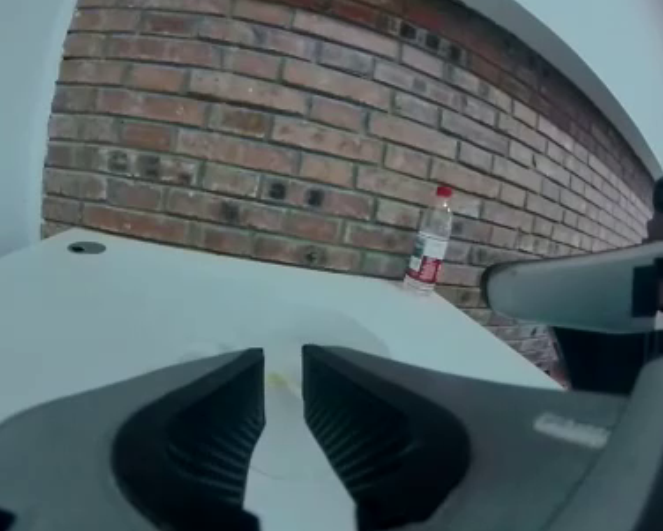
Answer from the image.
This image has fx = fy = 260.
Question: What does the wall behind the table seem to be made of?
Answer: Brick

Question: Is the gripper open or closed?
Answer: The gripper is partly open, with a gap between its fingers.

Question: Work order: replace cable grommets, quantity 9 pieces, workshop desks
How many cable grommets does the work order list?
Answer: 9 pieces

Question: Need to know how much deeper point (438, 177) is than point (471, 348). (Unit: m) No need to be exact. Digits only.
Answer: 0.19

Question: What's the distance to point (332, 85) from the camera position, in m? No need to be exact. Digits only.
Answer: 0.45

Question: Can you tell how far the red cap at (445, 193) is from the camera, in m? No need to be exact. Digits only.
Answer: 0.51

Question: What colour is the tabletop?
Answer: The tabletop is white.

